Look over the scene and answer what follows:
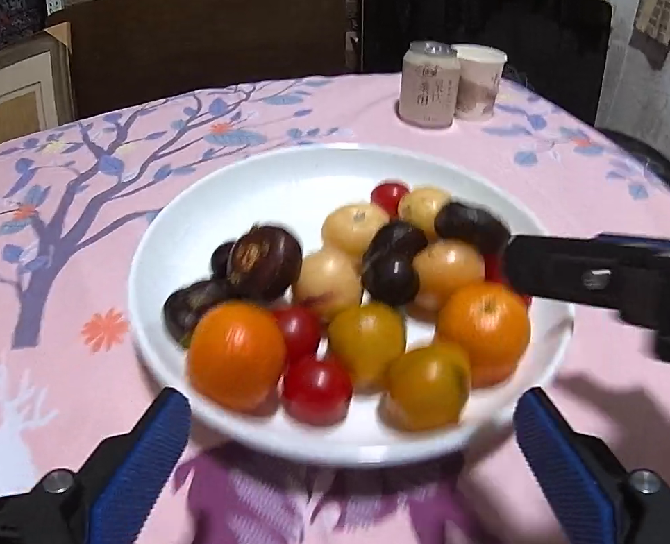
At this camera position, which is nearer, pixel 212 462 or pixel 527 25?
pixel 212 462

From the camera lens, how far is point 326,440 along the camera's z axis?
0.176 meters

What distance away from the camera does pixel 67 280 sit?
26.0 centimetres

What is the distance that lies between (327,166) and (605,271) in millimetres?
259

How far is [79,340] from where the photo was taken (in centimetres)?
22.3

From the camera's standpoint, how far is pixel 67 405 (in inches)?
7.53

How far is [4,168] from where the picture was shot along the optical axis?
1.286 feet

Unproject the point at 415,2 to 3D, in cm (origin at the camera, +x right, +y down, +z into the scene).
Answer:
(22.7, -78.8, 105.1)

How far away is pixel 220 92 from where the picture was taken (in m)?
0.515

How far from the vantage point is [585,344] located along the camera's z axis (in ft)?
0.751

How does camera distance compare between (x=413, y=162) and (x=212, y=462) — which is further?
(x=413, y=162)

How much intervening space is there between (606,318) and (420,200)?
0.150m

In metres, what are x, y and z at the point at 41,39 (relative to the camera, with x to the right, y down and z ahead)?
(-0.845, -0.662, 0.868)

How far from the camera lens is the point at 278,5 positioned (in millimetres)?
1061

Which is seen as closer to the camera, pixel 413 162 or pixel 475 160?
pixel 413 162

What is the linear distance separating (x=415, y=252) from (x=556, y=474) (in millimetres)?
153

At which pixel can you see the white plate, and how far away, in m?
[246,196], 0.304 m

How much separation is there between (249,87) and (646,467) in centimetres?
58.4
